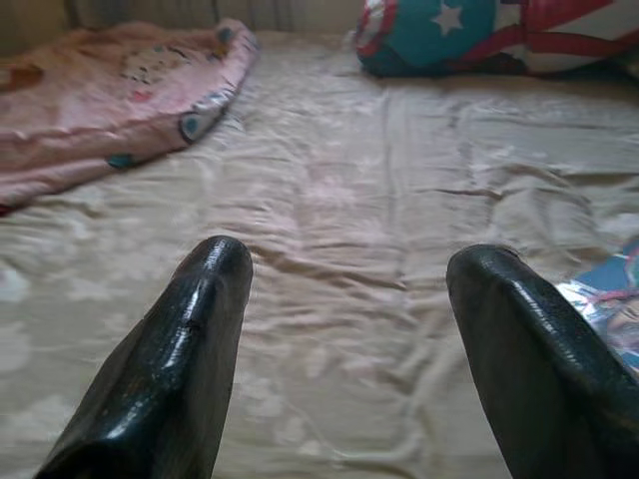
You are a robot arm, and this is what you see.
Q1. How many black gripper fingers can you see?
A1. There are two black gripper fingers.

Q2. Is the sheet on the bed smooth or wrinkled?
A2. Wrinkled

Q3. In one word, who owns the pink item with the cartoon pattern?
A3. Unknown

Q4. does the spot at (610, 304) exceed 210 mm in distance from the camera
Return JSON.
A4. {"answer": true}

